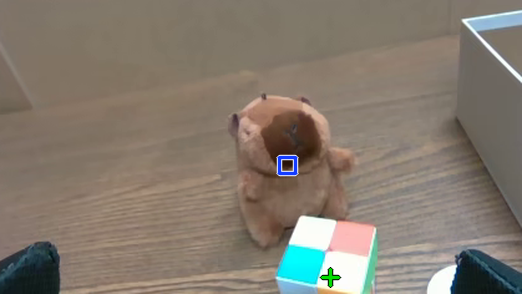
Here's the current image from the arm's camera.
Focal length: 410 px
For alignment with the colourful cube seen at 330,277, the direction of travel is right.
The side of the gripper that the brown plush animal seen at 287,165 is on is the right.
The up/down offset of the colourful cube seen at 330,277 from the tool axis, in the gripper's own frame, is ten centimetres down.
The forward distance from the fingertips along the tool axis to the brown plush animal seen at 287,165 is sixteen centimetres.
